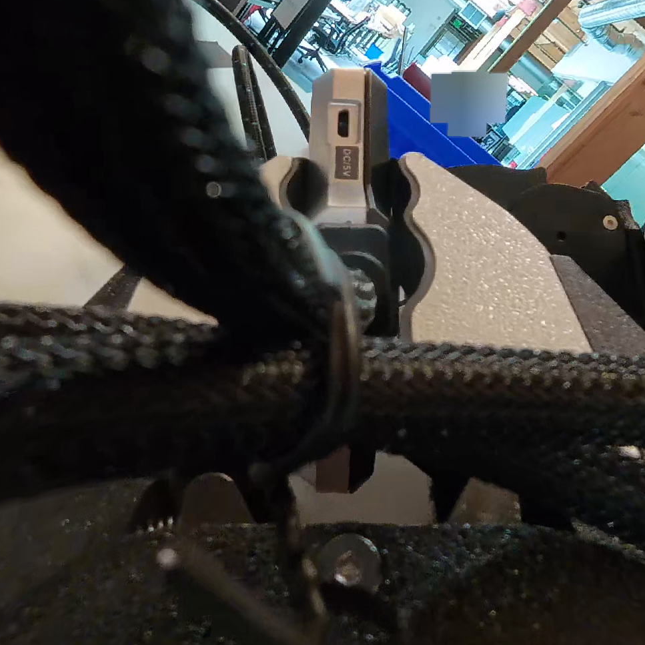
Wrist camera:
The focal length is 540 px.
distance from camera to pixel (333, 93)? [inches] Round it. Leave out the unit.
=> 4
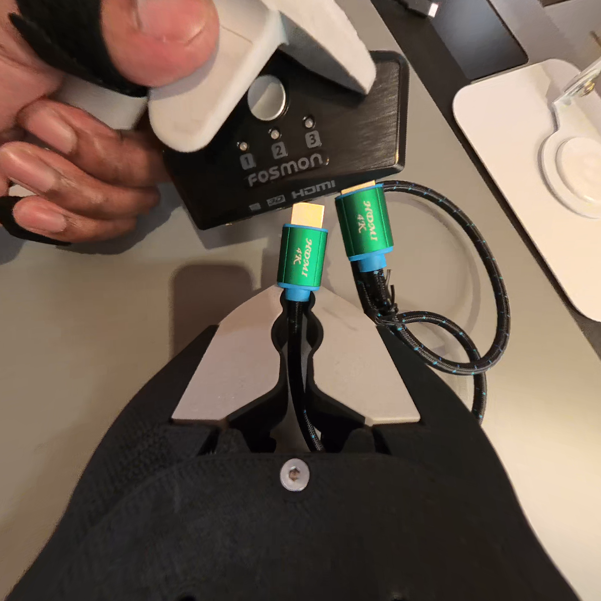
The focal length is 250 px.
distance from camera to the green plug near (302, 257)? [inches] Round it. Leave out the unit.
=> 4
